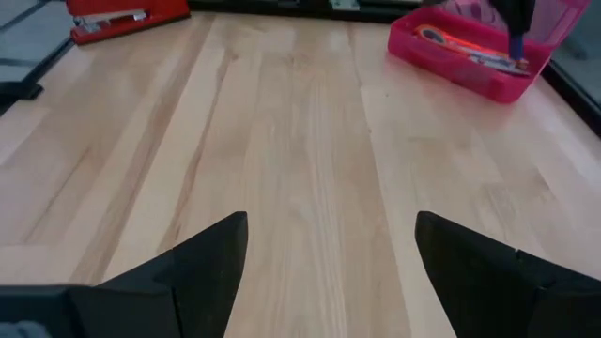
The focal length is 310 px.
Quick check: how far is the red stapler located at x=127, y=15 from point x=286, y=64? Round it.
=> About 26 centimetres.
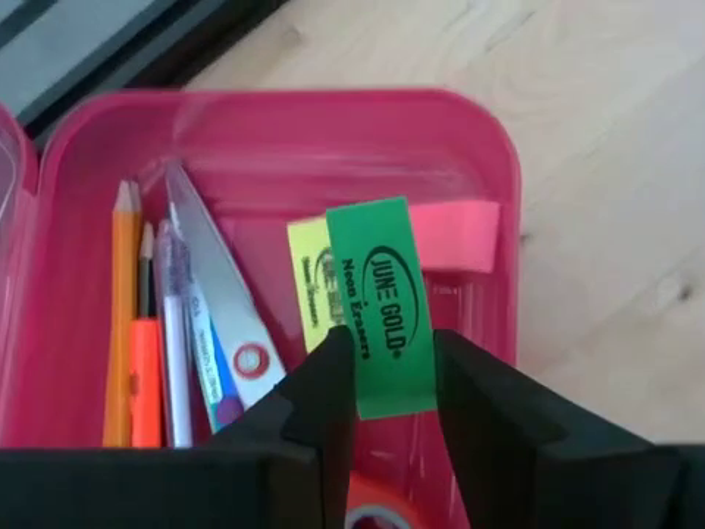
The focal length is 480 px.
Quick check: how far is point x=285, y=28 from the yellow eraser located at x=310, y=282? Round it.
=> About 10 centimetres.
